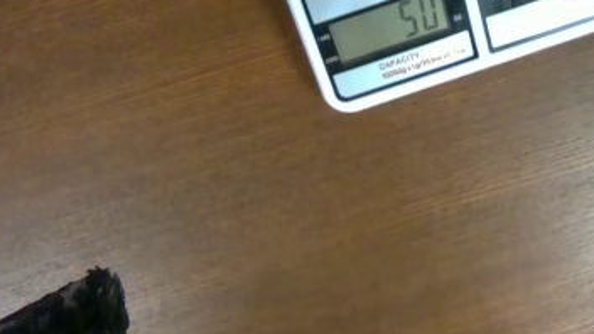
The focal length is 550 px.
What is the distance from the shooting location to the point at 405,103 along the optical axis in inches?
10.48

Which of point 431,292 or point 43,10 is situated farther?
point 431,292

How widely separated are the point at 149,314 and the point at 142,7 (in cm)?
16.1

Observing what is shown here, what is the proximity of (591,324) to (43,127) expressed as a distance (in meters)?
0.311

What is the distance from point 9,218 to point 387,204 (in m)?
0.188

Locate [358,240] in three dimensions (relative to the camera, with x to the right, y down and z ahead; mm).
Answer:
(33, 39, 293)

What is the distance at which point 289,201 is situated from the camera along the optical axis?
0.946ft

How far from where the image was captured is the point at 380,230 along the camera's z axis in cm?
29.1

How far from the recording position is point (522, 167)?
0.896ft

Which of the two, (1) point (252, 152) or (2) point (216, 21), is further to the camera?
(1) point (252, 152)

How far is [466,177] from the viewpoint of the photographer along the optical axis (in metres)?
0.277

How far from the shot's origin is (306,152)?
0.279 metres

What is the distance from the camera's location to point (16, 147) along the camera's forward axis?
0.288 metres

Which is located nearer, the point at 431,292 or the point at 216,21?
the point at 216,21

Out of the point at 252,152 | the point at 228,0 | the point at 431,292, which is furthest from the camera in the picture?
the point at 431,292

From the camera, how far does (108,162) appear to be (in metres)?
0.287

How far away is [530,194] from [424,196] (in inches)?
2.26

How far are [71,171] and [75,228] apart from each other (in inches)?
1.21

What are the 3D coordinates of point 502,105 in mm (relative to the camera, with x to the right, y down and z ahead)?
(103, -31, 263)

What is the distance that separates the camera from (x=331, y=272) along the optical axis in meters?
0.301

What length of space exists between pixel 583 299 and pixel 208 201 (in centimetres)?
21.4

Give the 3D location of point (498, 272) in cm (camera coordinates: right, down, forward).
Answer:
(11.1, 5.9, 29.5)

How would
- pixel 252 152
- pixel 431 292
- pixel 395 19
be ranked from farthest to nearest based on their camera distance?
pixel 431 292 → pixel 252 152 → pixel 395 19
